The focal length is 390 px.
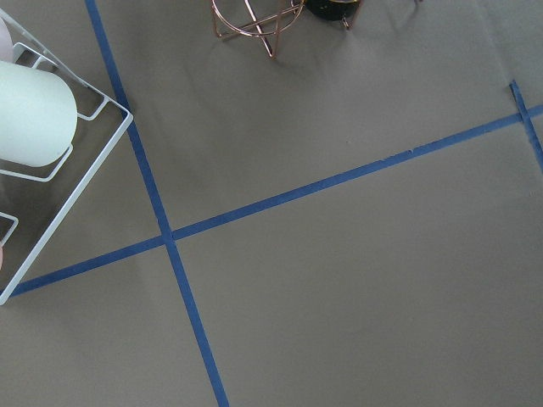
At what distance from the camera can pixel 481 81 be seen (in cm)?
42.9

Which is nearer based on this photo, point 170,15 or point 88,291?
point 88,291

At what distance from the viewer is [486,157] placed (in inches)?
16.64

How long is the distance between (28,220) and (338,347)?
33.4cm

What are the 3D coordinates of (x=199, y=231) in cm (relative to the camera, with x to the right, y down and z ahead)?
(-7.3, 2.6, 39.9)

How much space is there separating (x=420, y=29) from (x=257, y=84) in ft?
0.62

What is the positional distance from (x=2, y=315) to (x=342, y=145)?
1.239 feet

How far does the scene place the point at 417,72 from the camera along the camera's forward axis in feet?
1.40

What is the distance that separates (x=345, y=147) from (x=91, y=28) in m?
0.29

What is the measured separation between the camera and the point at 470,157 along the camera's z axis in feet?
1.38

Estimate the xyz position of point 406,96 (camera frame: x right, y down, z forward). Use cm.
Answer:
(14.4, -11.7, 42.3)

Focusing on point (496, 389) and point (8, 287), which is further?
point (496, 389)

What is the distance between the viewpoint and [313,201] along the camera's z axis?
408 millimetres

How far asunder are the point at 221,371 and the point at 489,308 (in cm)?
28.3

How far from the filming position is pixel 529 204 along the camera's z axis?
0.42m

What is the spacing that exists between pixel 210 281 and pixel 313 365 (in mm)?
133

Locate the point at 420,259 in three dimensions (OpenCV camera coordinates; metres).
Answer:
(0.154, 0.056, 0.410)

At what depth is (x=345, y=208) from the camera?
0.41 m

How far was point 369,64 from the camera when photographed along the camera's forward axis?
0.42m

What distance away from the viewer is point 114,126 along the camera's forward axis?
40.0cm

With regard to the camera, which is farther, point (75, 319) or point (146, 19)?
point (146, 19)
